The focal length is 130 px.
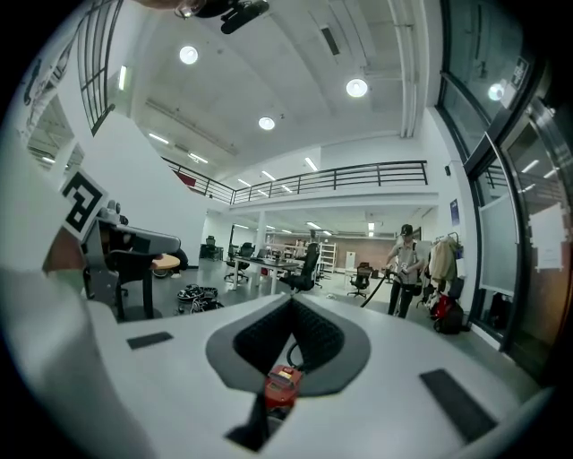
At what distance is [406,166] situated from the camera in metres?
2.880

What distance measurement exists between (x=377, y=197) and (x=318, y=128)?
10.510 feet

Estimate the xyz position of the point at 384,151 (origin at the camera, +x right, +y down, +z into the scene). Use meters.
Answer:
(2.832, -2.322, 3.306)

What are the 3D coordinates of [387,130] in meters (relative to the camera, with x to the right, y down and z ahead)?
(3.066, -3.104, 3.221)

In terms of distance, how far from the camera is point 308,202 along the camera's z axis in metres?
4.134

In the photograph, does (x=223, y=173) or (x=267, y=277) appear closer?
(x=267, y=277)

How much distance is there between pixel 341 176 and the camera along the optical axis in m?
3.923

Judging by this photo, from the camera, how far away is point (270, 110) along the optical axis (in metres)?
4.087

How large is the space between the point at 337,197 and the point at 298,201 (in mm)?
1252

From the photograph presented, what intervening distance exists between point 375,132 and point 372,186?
7.013 ft

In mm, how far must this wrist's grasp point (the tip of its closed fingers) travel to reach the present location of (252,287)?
3511

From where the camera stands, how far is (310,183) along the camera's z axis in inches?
174.60

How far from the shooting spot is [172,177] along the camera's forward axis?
2.939 meters

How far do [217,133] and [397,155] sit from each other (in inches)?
299.44

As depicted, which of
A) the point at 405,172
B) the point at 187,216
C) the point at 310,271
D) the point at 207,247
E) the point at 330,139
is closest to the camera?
the point at 310,271

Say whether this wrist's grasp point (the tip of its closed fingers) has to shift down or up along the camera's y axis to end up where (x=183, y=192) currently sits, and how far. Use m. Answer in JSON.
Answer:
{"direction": "up", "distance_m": 1.113}

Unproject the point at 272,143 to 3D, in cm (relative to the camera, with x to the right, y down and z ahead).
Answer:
(-83.2, -369.3, 539.1)

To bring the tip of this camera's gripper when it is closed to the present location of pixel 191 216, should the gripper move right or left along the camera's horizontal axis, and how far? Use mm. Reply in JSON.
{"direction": "left", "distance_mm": 3187}

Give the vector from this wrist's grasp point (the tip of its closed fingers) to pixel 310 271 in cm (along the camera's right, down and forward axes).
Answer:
(33.5, 71.3, 217.3)

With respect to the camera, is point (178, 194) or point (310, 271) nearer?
point (310, 271)

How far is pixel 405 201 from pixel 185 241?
6164 millimetres

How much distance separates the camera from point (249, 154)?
20.764 feet

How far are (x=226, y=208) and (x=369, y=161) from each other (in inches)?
254.95

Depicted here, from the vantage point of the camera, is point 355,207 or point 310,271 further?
point 355,207

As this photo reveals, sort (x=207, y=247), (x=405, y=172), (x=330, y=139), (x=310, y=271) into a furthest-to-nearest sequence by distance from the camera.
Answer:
(x=207, y=247), (x=330, y=139), (x=405, y=172), (x=310, y=271)

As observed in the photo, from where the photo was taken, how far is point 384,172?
322.4cm

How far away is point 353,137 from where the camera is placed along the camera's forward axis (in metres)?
3.830
